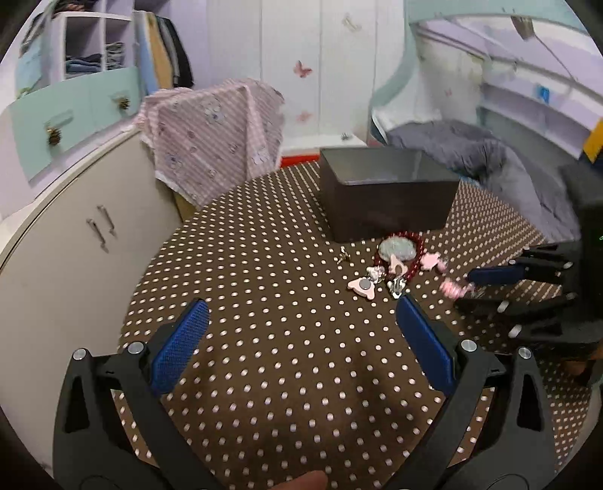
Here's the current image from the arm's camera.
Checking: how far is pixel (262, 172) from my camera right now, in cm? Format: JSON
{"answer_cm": 87.6}
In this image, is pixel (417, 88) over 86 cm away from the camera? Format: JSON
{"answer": true}
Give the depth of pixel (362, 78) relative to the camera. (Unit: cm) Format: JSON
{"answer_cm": 134.8}
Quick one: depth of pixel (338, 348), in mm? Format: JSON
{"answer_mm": 149}
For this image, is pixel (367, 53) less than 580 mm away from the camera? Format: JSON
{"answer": false}
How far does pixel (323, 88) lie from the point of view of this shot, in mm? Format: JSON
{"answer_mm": 1385}
